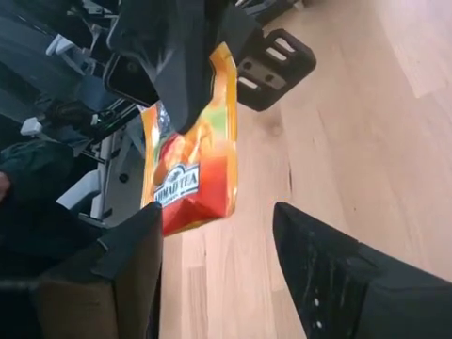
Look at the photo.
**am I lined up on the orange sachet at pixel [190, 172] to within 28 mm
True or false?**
true

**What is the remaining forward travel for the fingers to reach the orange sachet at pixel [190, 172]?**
2.2 cm forward.

